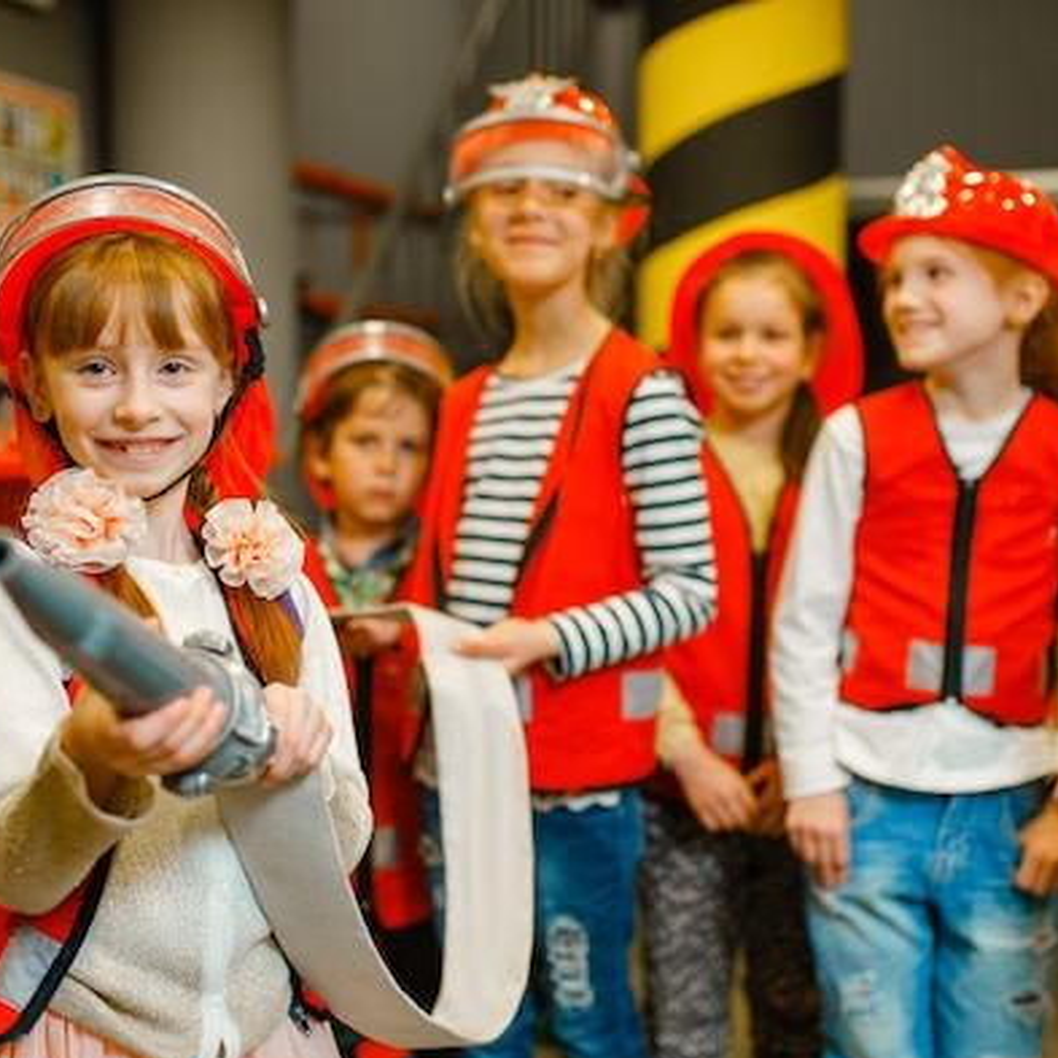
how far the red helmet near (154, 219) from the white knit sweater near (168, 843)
0.53 m.
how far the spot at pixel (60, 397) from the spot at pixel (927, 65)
2.83 m.
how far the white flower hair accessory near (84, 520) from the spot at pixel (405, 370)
0.96 m.
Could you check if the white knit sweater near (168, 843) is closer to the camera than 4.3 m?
Yes.
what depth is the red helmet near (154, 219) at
1.83 m.
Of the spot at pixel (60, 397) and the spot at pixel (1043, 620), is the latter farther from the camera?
Yes.
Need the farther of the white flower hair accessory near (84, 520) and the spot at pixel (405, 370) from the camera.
The spot at pixel (405, 370).
